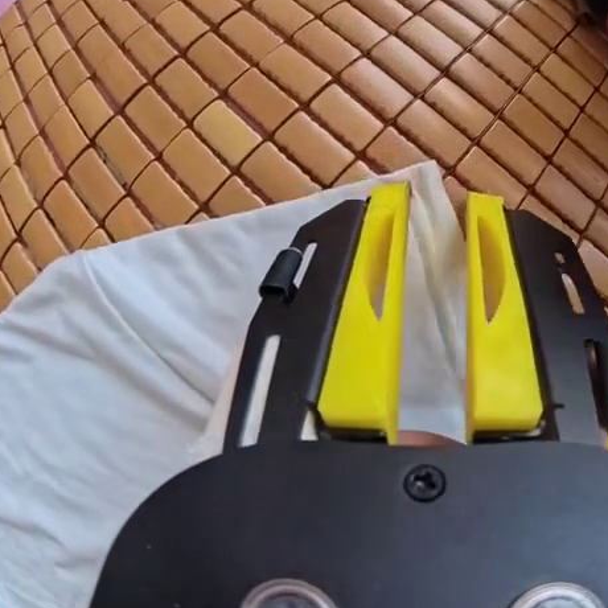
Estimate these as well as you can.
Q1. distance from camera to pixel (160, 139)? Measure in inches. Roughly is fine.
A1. approx. 7 in

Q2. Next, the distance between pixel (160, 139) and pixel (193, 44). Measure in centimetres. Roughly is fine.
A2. approx. 6 cm

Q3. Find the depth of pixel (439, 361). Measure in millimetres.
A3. approx. 160 mm

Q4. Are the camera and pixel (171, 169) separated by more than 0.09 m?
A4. yes

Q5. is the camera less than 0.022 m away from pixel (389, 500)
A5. no

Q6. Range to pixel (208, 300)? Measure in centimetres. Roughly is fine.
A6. approx. 17 cm

